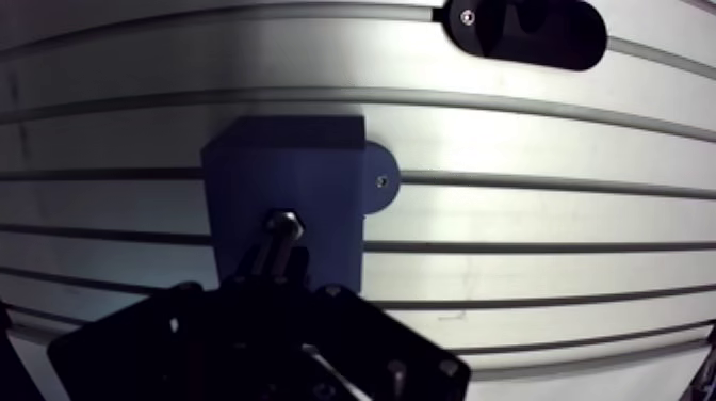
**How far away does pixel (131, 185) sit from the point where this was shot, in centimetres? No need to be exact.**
26 centimetres

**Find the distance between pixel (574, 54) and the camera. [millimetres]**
197 millimetres

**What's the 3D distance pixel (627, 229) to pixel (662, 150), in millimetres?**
67 millimetres

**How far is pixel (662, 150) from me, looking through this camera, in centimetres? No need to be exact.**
24 centimetres

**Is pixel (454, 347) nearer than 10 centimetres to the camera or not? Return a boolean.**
False

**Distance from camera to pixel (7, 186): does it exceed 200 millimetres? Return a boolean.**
True

